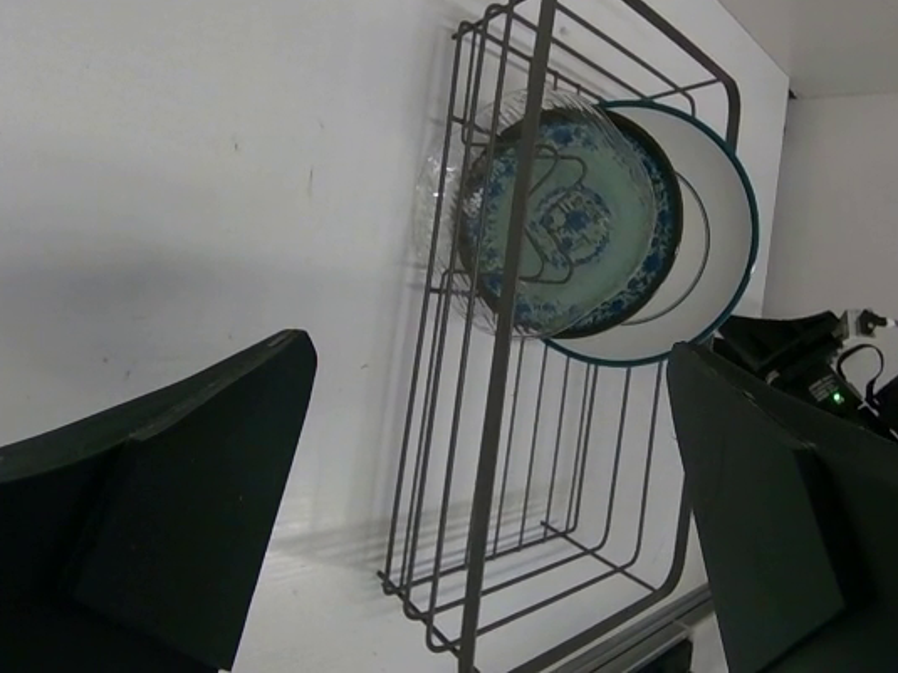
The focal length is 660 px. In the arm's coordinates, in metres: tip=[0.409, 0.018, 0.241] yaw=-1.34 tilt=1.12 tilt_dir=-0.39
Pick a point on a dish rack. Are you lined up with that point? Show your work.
Dish rack: pixel (541, 514)
Where the gripper would land if lowered vertically: (117, 290)
Error right in the image ≈ 0.321 m
Error up in the image ≈ -0.210 m
Image right, in the arm's axes = (cos(yaw), sin(yaw)) = (cos(-1.34), sin(-1.34)) = (0.229, -0.973)
Image up, in the arm's axes = (-sin(yaw), cos(yaw)) = (0.973, 0.229)
Move = error right * image right + error up * image up = 0.321 * (0.229, -0.973) + (-0.210) * (0.973, 0.229) = (-0.131, -0.360) m
Target = tip + move = (0.409, 0.018) + (-0.131, -0.360) = (0.278, -0.342) m
Distance to move = sqrt((-0.131)^2 + (-0.360)^2) = 0.383 m
Lined up (within 0.02 m)? 0.383 >= 0.02, so no
